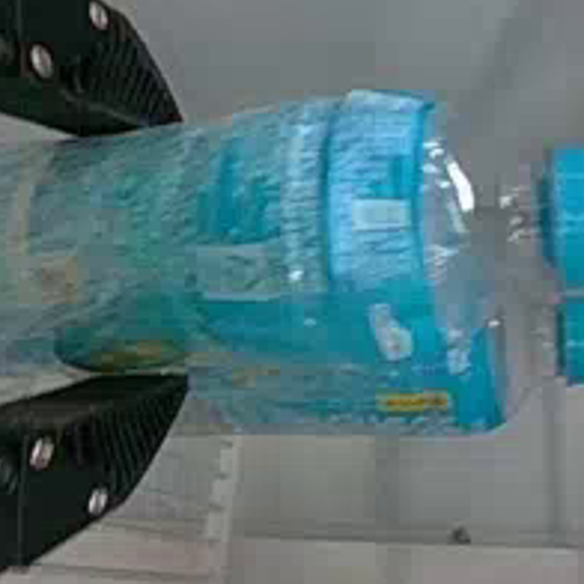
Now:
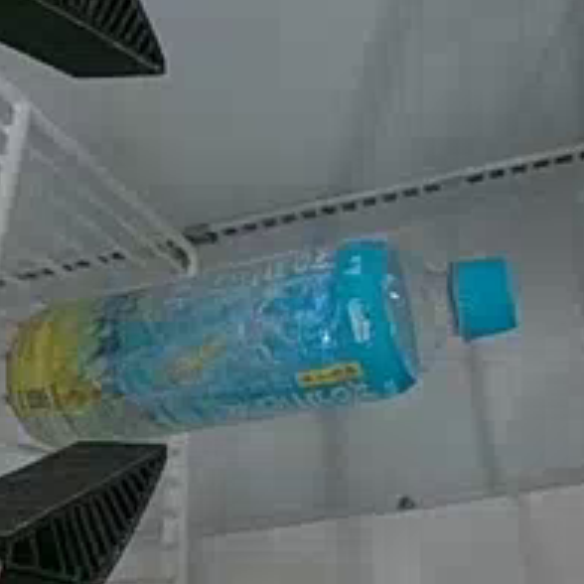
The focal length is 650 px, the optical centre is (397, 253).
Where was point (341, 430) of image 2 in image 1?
[399, 446]
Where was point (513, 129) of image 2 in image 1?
out of view
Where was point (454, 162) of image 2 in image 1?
hidden
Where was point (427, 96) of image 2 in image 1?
[543, 107]
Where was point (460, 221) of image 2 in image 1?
hidden
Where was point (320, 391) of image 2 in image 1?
[401, 418]
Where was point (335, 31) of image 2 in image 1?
[458, 25]
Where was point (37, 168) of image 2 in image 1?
hidden
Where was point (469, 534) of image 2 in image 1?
[525, 583]
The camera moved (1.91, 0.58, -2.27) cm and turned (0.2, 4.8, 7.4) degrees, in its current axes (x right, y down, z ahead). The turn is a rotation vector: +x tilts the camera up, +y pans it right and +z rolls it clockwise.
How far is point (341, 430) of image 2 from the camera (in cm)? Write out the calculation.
Same point in image 1: (399, 446)
Lens distortion: small
With the camera's turn undone = (399, 446) rotated by (-0.2, -4.8, -7.4) degrees = (370, 450)
Disparity in x = 370 - 341 = 29 px
Pixels from centre = 370 - 397 = -27 px
Depth = (focal length × move right - pixels from centre × move ahead) / disparity = (650 × 1.91 - (-27) × (-2.27)) / 29 = (1241.5 - 61.29) / 29 = 1180.21 / 29 = 40.7 cm
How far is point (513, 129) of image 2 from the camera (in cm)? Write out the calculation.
Same point in image 1: out of view, so can't triangulate
Depth by eye ≈ 37.9 cm
